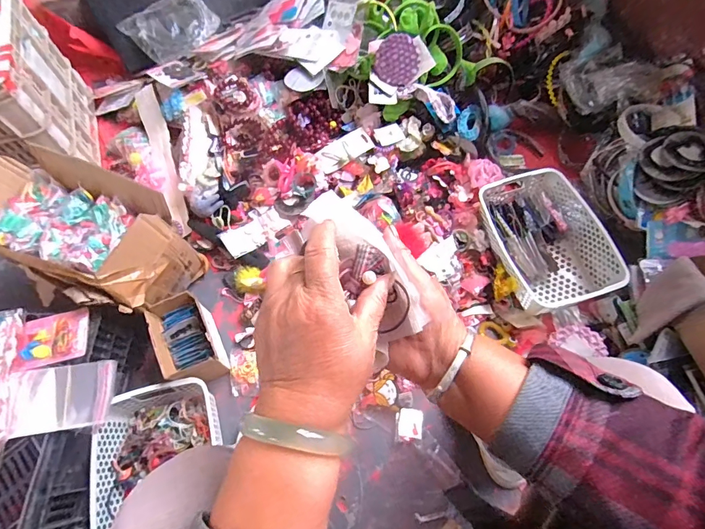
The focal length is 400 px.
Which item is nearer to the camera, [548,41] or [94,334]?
[94,334]

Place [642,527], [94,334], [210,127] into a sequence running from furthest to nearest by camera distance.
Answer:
[210,127], [94,334], [642,527]

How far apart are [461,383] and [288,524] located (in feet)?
0.496

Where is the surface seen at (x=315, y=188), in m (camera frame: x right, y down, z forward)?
(-0.085, -0.174, 0.912)

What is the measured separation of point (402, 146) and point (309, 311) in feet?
2.590

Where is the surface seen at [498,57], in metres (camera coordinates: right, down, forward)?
(0.364, -0.516, 1.000)

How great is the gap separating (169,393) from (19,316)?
0.274 m

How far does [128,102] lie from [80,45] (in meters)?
0.177

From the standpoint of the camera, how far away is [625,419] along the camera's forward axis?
0.262 m

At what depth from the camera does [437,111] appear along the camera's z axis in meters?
0.938

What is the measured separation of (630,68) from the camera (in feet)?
2.938

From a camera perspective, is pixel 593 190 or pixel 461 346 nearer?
pixel 461 346

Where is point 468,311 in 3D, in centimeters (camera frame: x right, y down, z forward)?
(23.9, 9.8, 82.7)

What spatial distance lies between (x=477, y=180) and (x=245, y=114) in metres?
0.554

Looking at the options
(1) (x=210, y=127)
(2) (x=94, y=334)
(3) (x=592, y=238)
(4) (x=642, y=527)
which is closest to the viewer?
(4) (x=642, y=527)

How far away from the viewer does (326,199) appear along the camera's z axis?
34.7 cm

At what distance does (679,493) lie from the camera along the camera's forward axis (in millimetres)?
238

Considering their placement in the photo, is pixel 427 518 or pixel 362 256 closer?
pixel 362 256

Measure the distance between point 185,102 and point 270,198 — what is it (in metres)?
0.324

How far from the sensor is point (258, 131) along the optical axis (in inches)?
35.58

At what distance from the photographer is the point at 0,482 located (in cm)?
55.2

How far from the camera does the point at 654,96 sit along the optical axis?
897 mm

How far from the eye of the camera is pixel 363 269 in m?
0.292
